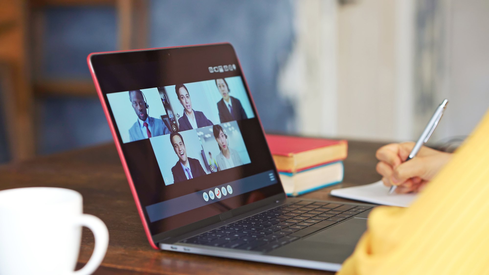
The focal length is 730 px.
Operator: How far from the camera would you say the open notebook is? (Unit: centimeters)
Robot: 94.5cm
Operator: How wide is the silver pen, so I know how far to open the claw? (Unit: centimeters)
Robot: 0.9cm
Operator: The silver pen length? (Unit: centimeters)
Robot: 14.6cm
Operator: The laptop keyboard and the red book at <304, 151>: which of them is farther from the lens?
Robot: The red book
